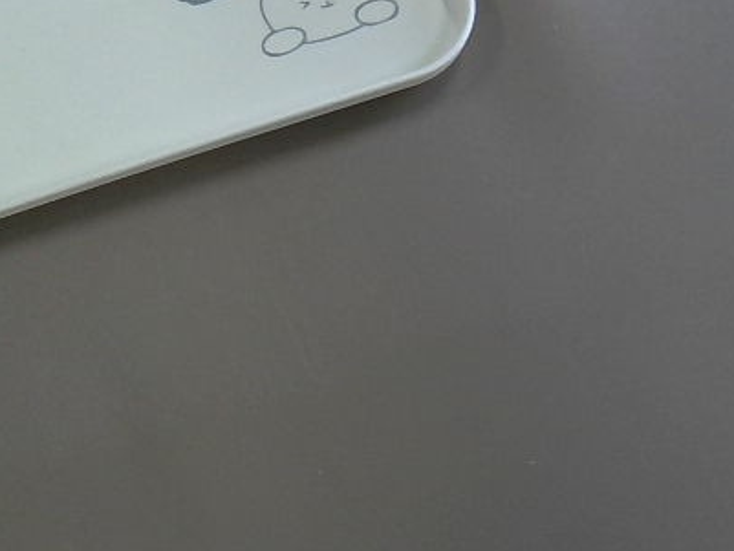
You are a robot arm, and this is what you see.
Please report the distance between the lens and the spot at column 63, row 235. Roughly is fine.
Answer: Approximately 35 cm.
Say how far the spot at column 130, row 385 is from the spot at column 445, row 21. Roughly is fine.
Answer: Approximately 20 cm.
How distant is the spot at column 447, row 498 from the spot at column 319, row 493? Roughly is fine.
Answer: Approximately 5 cm.
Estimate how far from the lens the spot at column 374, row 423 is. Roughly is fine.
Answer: Approximately 32 cm.
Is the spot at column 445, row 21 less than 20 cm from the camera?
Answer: No.
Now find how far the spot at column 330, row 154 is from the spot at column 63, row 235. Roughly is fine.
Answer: Approximately 11 cm.
